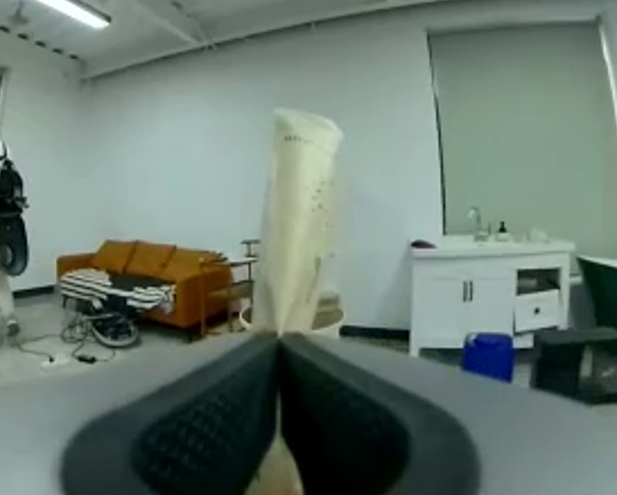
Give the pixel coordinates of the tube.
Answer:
(297, 222)

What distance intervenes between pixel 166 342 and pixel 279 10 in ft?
10.15

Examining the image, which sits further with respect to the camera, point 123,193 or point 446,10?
point 123,193

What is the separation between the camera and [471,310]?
2.17 m

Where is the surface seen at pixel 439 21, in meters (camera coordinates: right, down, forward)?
(1.183, -1.877, 2.445)

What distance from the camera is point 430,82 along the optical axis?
2.55 meters

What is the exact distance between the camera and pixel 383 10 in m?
2.57

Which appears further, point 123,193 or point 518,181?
point 123,193

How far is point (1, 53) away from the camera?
2.55 meters

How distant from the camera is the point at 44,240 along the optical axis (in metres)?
3.48

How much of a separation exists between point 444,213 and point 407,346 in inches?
42.45

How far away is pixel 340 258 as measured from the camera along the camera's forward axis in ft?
9.11

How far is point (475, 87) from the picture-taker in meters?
2.50

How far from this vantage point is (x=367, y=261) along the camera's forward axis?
9.410 feet

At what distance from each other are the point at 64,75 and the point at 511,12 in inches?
200.02

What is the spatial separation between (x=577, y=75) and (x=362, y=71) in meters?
1.86

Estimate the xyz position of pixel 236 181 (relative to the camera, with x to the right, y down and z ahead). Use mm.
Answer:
(-687, -611, 3162)

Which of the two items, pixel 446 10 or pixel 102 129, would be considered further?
pixel 102 129
